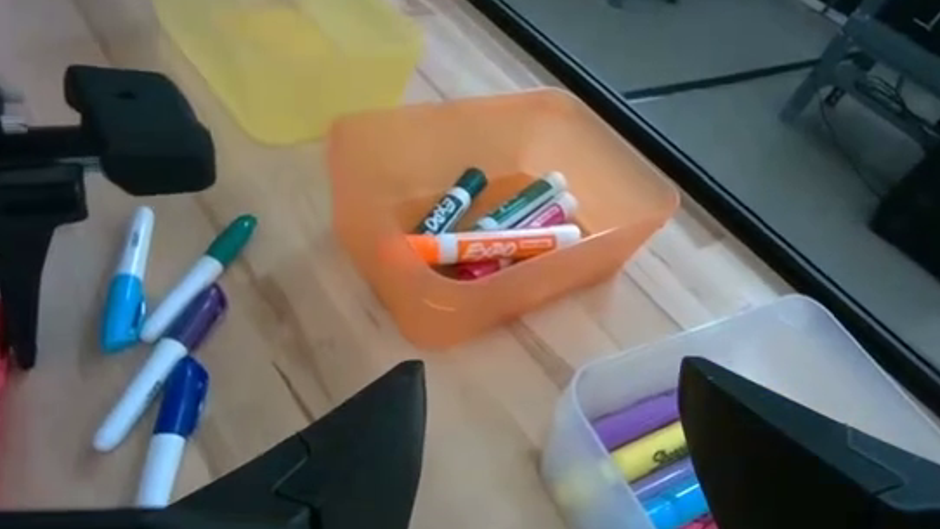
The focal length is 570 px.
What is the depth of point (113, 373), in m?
0.244
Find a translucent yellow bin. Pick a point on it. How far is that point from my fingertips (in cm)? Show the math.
Where the fingertips would meet: at (564, 389), depth ≈ 10.9 cm
Translucent yellow bin: at (273, 71), depth ≈ 32.3 cm
Forward = object depth - fingertip depth = 32.3 - 10.9 = 21.4 cm
Right of the fingertips ≈ -14.7 cm
Down from the fingertips ≈ -14.6 cm
Straight-line distance = √(forward² + right² + down²) = √(21.4² + (-14.7)² + (-14.6)²) = 29.8 cm
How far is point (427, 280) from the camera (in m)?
0.253
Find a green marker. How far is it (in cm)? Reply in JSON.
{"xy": [226, 247], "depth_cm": 29.3}
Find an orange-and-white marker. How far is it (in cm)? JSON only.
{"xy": [510, 243], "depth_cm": 32.5}
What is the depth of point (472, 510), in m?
0.254
